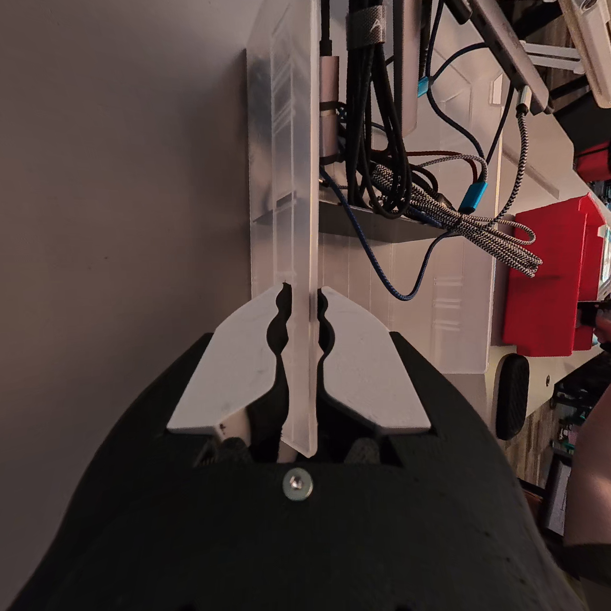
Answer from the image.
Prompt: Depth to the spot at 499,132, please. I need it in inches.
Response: 9.7 inches

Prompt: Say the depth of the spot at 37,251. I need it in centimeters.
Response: 13.9 centimeters

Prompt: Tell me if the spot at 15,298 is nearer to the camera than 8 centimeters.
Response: no

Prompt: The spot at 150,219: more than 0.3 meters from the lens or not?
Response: no

